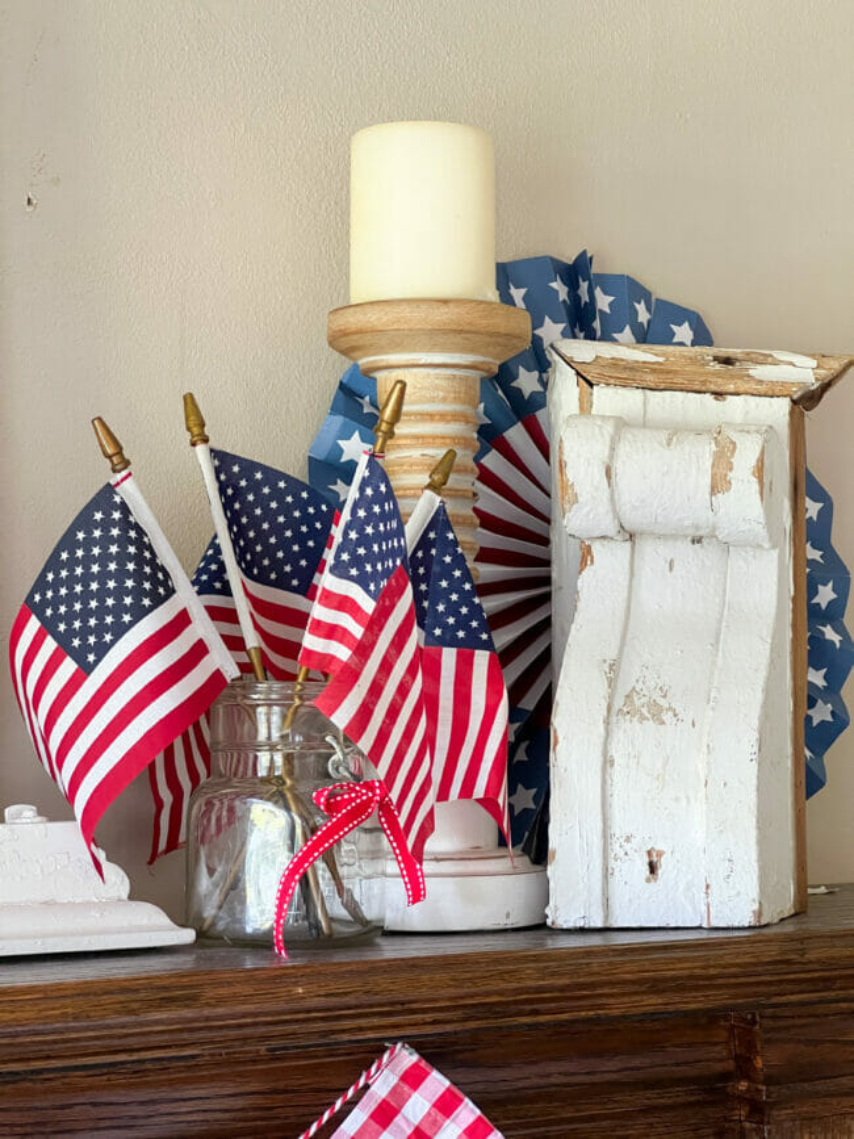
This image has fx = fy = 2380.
<question>From this vantage point, how far off is the red and white striped ribbon bow seen at (339, 825), in feet? Return JSON.</question>
<answer>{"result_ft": 3.7}</answer>
<question>need distance the wooden candle holder seen at (413, 457) to the spot at (129, 625)
Report lengths in feet. Return JSON.</question>
<answer>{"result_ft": 0.6}</answer>
<question>Give me the range from the camera to the blue star paper fan seen at (530, 509). Report lengths in feet. Return JSON.</question>
<answer>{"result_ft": 4.6}</answer>
<question>Roughly how far is the white pillar candle seen at (422, 212) from the blue star paper fan seen at (530, 509) in the actual scene, in feet? Return JSON.</question>
<answer>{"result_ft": 0.7}</answer>
<question>So how far is the red and white striped ribbon bow seen at (339, 825) from the glass mason jar seen at (279, 824), in feet? Return JSON.</question>
<answer>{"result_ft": 0.1}</answer>
